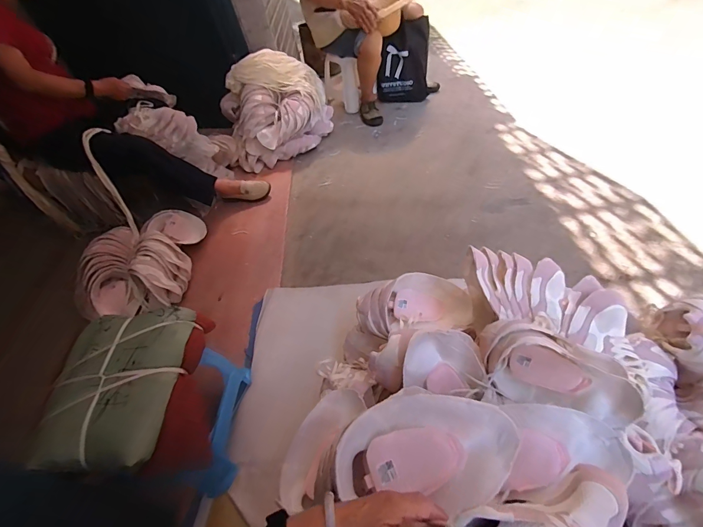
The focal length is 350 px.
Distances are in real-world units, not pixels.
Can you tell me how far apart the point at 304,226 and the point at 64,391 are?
93.7cm

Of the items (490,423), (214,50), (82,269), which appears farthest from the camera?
(214,50)

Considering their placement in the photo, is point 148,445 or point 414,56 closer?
point 148,445

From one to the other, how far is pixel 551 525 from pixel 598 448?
22.9cm

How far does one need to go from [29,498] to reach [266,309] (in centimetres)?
66.0

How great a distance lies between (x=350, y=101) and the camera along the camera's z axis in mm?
2115

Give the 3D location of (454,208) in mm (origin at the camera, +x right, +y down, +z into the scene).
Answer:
(429, -230, 1473)

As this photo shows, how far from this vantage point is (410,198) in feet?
4.944

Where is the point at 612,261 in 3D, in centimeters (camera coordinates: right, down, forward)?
(87.9, -0.7, 119.1)

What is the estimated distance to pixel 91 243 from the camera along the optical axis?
4.295ft

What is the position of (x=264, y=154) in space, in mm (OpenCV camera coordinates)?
(-432, -544, 1756)

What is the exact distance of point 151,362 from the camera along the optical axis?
711mm

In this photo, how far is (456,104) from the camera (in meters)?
2.049

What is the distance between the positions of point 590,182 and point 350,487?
1.515m

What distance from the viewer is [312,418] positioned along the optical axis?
668 millimetres

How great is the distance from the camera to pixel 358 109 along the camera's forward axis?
2126mm

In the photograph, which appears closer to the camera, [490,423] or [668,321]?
[490,423]

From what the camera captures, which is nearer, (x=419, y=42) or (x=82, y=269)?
(x=82, y=269)

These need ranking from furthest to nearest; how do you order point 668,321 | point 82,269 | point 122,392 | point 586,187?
point 586,187 → point 82,269 → point 668,321 → point 122,392

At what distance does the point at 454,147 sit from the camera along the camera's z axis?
5.712 feet

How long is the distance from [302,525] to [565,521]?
26.7cm

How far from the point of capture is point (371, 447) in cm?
49.4

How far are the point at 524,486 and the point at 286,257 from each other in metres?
1.028
